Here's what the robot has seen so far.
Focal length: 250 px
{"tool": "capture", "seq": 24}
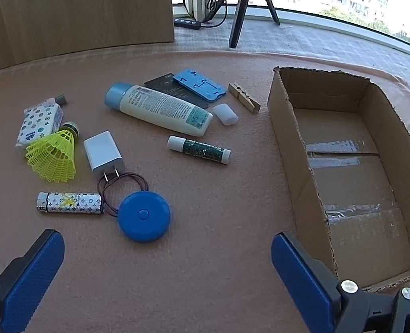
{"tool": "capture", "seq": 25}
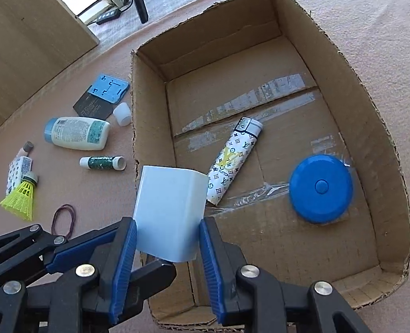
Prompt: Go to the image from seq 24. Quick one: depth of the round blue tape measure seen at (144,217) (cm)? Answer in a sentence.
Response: From where the picture was taken, the round blue tape measure seen at (144,217) is about 21.9cm away.

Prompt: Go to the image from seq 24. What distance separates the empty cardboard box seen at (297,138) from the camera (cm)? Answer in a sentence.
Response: The empty cardboard box seen at (297,138) sits 22.0cm from the camera.

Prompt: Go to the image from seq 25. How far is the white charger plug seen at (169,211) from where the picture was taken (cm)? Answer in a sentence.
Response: Seen from the camera, the white charger plug seen at (169,211) lies at a depth of 11.8cm.

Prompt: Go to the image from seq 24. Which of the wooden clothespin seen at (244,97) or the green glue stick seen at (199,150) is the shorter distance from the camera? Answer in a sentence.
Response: Comparing the wooden clothespin seen at (244,97) with the green glue stick seen at (199,150), the nearer to the camera is the green glue stick.

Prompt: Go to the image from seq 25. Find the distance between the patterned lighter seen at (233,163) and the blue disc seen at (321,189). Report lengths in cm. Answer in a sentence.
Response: The actual distance between the patterned lighter seen at (233,163) and the blue disc seen at (321,189) is close to 7.6cm.

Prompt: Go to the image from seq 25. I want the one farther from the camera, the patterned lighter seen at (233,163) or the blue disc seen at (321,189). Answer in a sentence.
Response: Depth comparison of the patterned lighter seen at (233,163) and the blue disc seen at (321,189): the farther is the patterned lighter.

